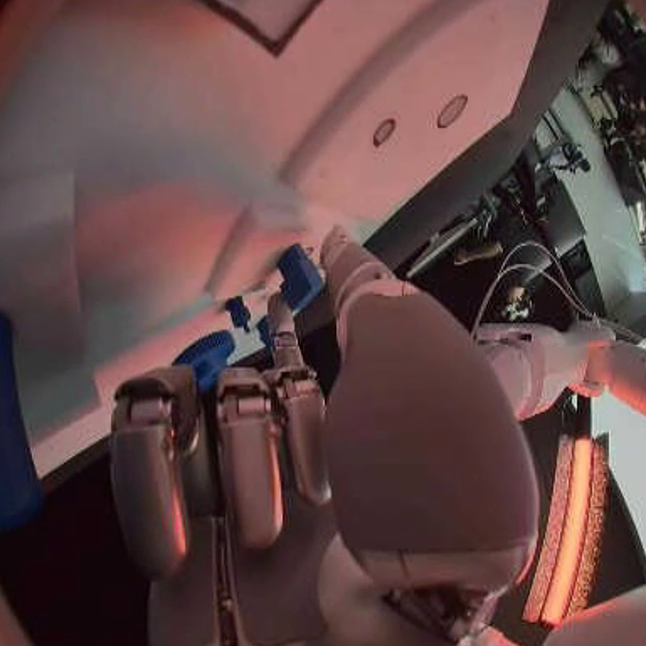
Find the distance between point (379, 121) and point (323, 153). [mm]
Approximately 27 mm.
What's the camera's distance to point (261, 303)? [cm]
Point (261, 303) sits about 19.4 cm away.
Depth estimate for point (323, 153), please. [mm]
It's roughly 82 mm from the lens.
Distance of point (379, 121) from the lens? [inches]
About 3.2 in.
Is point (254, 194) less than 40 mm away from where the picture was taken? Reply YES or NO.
NO.
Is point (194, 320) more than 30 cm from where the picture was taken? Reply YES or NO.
NO.
